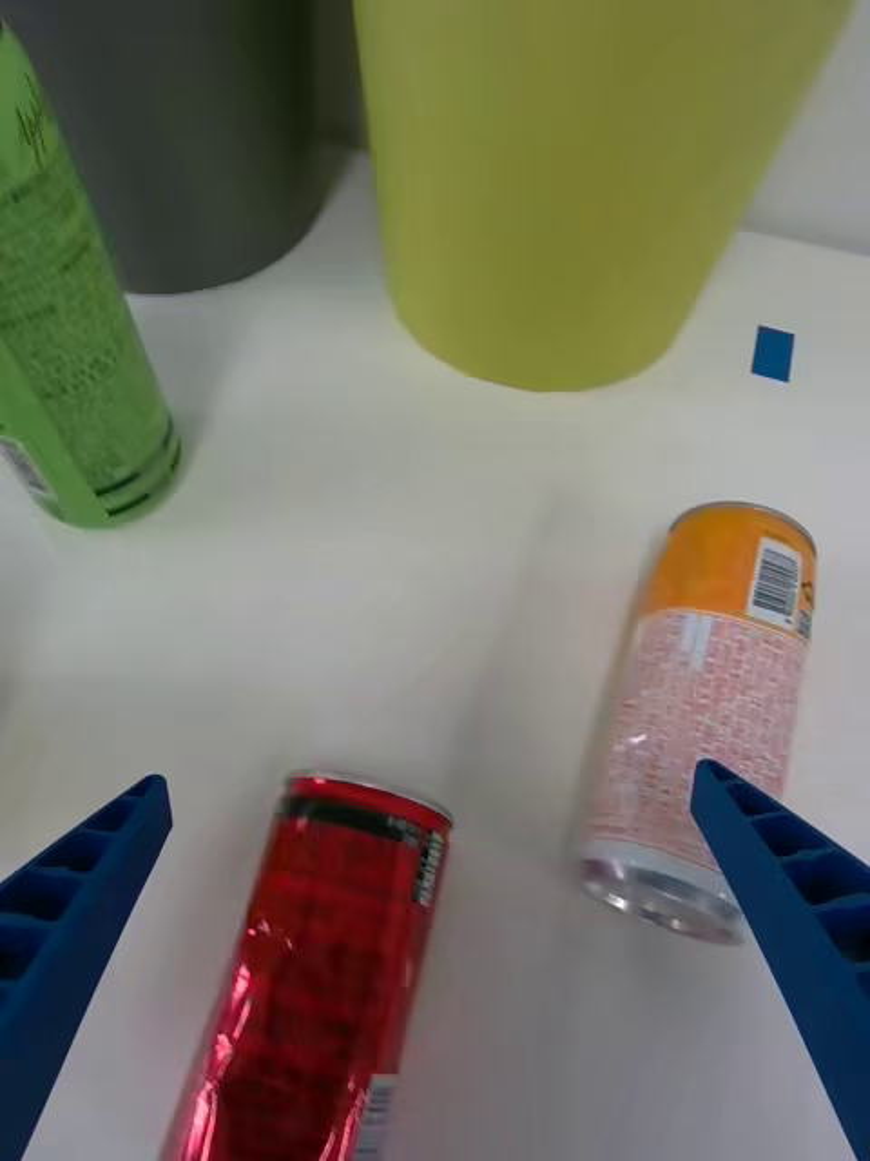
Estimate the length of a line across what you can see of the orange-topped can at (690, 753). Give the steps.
Physical size ≈ 13.7 cm
Edge pixels: (644, 918), (761, 508)
Size in pixels = sqrt((761 - 644)^2 + (918 - 508)^2) = 426 px
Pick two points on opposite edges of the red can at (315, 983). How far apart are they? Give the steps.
Physical size ≈ 4.6 cm
Edge pixels: (230, 964), (412, 1006)
Size in pixels = sqrt((412 - 230)^2 + (1006 - 964)^2) = 187 px
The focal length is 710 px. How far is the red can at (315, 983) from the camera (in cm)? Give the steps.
Distance from the camera = focal length * physical size / size in pixels = 710 * 4.6 / 187 = 17.5 cm
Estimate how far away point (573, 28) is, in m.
0.205
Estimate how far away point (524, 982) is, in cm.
21.3
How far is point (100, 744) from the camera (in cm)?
24.4
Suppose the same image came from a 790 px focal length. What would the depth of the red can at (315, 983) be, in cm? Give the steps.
Distance from the camera = focal length * physical size / size in pixels = 790 * 4.6 / 187 = 19.4 cm
